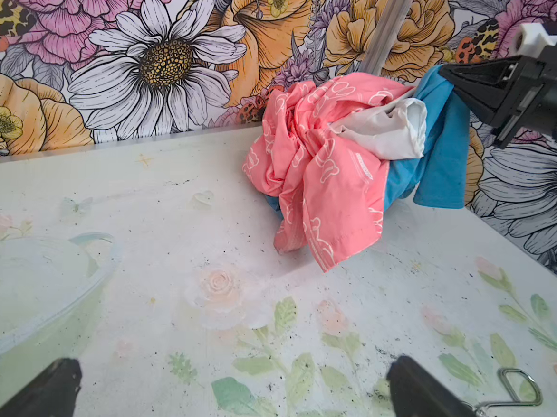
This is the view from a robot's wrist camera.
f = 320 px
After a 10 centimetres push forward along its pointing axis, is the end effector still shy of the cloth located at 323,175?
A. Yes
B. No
A
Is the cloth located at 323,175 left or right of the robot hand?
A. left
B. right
B
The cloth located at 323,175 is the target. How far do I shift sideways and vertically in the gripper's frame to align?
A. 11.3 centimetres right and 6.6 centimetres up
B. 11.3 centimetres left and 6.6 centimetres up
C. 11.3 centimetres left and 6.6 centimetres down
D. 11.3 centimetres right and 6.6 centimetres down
D
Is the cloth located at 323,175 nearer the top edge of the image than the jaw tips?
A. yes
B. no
A
